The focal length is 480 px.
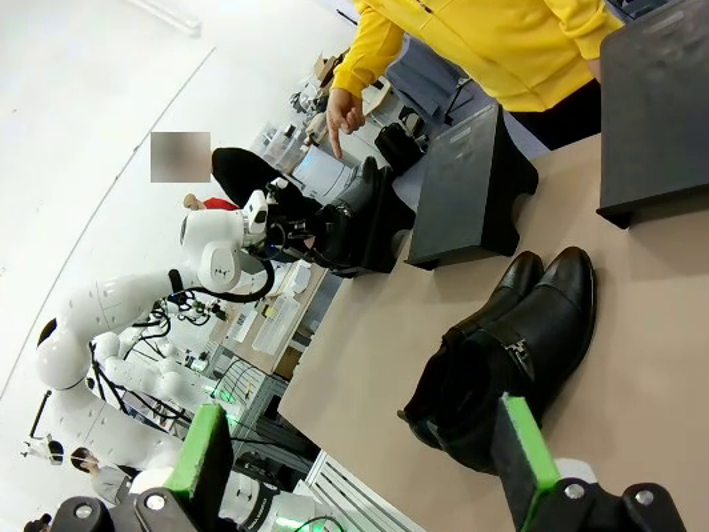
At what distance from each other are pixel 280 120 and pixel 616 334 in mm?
5197

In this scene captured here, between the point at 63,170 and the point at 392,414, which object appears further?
the point at 63,170

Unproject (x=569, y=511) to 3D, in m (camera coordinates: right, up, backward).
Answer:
(0.045, -0.051, -0.085)

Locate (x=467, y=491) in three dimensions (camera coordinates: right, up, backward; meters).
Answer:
(0.129, -0.255, -0.499)

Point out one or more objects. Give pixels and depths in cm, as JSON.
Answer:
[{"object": "tabletop", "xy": [664, 350], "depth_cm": 37.7}]

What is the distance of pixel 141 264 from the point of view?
15.032ft

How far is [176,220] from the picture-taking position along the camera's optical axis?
4.737 meters

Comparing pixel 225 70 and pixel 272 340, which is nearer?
pixel 272 340

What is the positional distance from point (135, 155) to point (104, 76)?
0.934 meters

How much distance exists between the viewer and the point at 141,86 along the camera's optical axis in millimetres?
4499

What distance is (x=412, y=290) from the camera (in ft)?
3.017

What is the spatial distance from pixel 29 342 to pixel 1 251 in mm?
938

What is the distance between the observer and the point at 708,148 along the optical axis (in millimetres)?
350

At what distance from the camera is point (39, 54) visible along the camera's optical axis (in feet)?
12.856

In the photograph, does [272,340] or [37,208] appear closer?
[272,340]

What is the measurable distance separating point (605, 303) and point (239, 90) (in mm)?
5190

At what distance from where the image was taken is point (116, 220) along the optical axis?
4454 mm

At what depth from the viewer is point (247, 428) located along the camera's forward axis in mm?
2038
